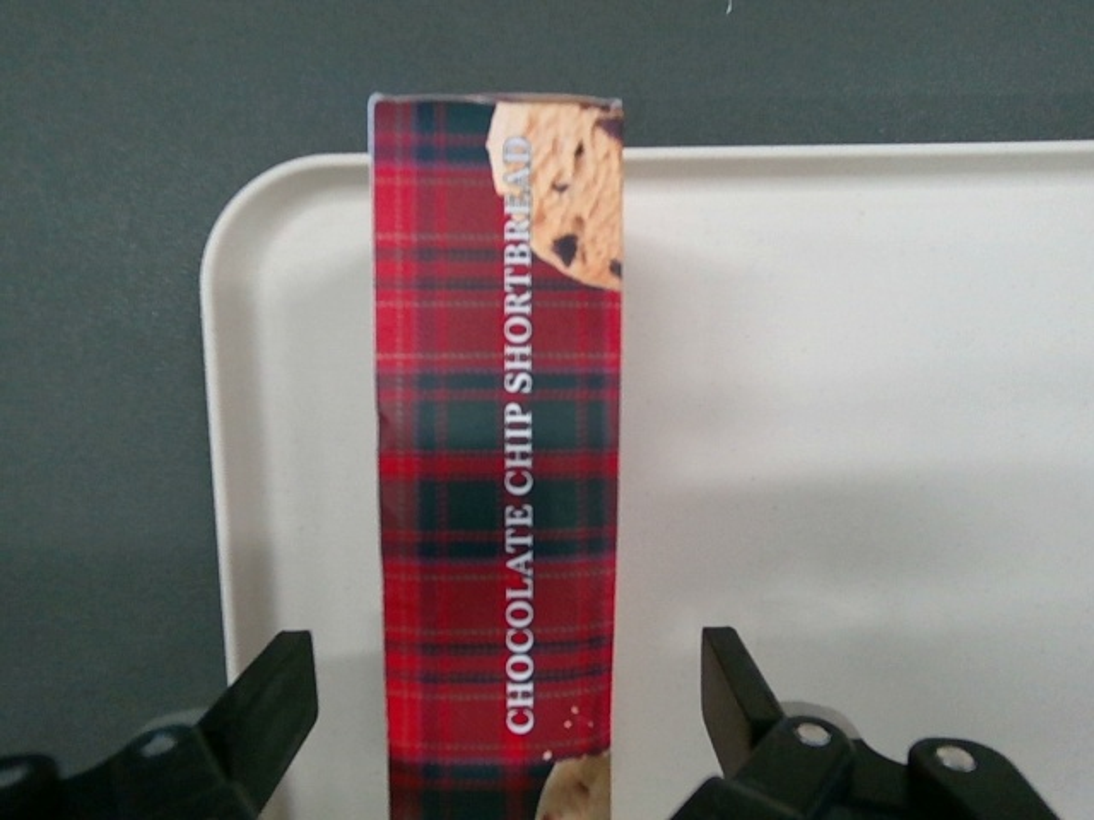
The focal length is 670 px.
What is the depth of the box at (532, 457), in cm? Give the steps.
Actual size ≈ 4.2 cm
Edge pixels: (378, 457), (617, 457)
Apparent size = 617 - 378 = 239 px
Distance = focal length * actual size / apparent size = 670 * 4.2 / 239 = 11.8 cm
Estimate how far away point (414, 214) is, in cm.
11.3
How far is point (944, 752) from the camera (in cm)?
9.6
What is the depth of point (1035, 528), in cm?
19.8
